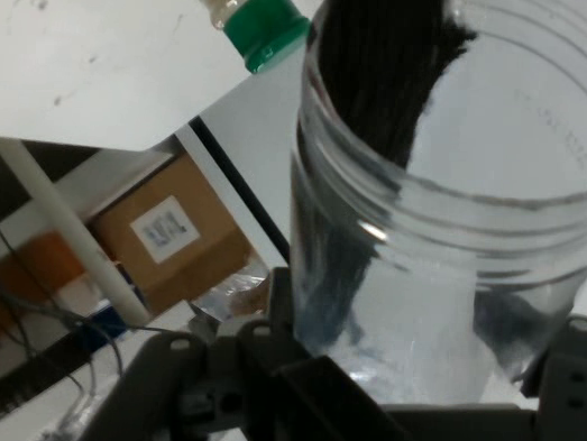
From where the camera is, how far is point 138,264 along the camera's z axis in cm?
130.2

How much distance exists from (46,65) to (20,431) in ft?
2.24

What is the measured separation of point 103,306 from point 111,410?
1.14 meters

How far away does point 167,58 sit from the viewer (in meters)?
0.53

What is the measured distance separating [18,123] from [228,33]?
0.23 meters

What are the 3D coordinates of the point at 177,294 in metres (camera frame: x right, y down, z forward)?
(-0.221, 0.142, 1.297)

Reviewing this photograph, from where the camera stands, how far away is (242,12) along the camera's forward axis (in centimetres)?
29.6

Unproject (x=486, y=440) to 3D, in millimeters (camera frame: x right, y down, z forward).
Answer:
(31, 35, 110)

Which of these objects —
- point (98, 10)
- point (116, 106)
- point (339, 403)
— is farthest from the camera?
point (116, 106)

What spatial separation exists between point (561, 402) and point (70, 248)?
1.03 m

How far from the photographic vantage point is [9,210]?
1307mm

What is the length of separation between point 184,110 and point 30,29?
0.33m

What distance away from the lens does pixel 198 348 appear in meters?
0.14

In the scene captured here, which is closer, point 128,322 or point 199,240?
point 128,322

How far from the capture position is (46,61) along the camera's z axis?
1.339 feet

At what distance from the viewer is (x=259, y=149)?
3.447 feet

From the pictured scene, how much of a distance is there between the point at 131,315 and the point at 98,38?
0.67 meters

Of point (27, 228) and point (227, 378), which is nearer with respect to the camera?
point (227, 378)

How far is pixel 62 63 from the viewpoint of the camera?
16.63 inches

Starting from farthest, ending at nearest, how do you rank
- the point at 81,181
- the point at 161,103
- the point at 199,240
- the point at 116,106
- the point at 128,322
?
1. the point at 199,240
2. the point at 81,181
3. the point at 128,322
4. the point at 161,103
5. the point at 116,106

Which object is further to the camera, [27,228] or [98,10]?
[27,228]

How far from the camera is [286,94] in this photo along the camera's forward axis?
1030 millimetres

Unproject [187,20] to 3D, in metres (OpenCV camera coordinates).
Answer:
(-0.075, -0.143, 0.486)
